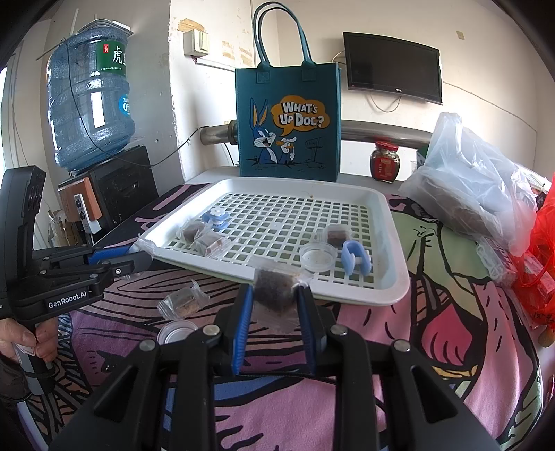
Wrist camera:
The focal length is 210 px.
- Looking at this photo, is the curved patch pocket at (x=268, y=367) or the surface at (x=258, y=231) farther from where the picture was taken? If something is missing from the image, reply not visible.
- not visible
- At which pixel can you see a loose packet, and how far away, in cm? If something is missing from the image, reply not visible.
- (x=180, y=302), 18 centimetres
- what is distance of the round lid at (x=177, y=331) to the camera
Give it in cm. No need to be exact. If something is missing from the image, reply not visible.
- Maybe 16 centimetres.
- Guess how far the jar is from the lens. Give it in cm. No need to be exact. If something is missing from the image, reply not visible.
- Looks like 46 centimetres.
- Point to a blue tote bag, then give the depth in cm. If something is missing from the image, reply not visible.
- (x=288, y=121), 46 centimetres
